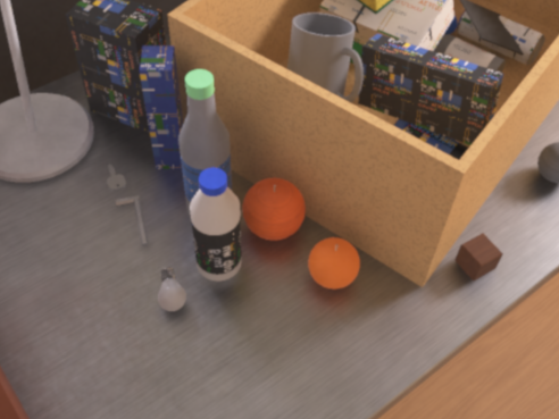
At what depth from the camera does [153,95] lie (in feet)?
2.789

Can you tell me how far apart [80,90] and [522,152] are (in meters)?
0.669

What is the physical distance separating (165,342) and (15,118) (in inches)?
16.46

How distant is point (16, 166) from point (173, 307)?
0.315 metres

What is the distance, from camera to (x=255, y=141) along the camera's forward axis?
882 millimetres

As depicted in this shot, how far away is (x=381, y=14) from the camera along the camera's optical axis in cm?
99.7

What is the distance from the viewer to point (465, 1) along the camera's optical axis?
3.496 ft

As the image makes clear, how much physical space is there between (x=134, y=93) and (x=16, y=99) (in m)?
0.197

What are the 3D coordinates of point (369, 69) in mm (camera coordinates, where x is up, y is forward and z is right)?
(188, 920, 122)

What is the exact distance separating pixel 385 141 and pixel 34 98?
1.842 ft

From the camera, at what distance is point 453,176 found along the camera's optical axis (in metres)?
0.695

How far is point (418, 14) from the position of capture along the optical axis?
981 mm

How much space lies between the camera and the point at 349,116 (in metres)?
0.736

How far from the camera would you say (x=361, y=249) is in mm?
889

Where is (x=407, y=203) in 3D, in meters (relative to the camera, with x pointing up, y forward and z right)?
(0.006, 0.771, 0.143)

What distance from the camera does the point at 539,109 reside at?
3.039 ft

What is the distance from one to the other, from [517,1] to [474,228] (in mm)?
494

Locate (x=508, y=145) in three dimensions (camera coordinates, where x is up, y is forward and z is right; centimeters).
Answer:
(7.9, 85.4, 28.6)
